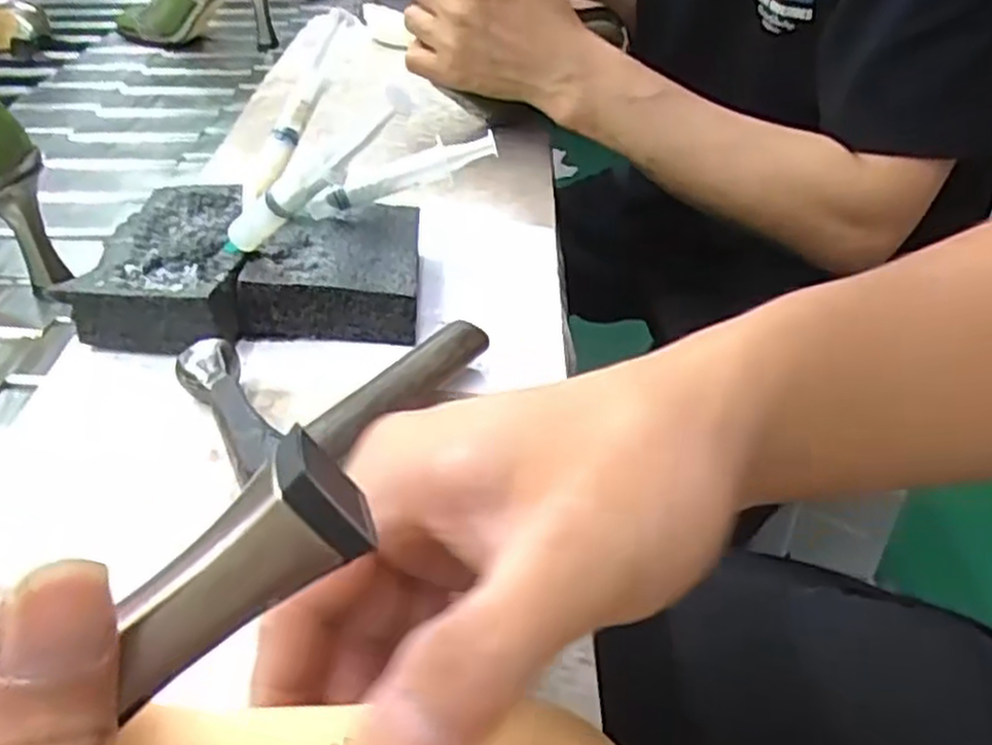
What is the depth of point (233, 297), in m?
0.423
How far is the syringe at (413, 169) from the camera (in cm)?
44.6
